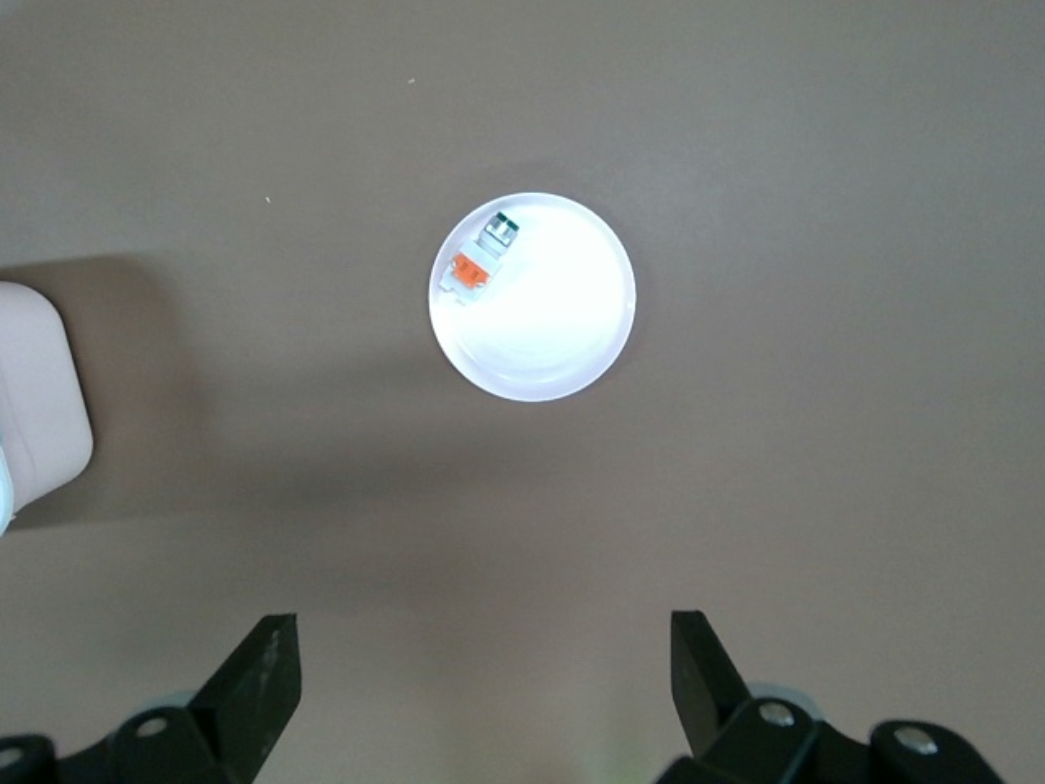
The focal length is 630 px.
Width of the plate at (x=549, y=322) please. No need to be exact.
About 18 cm, judging by the image.
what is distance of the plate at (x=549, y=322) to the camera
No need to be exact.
58 cm, roughly.
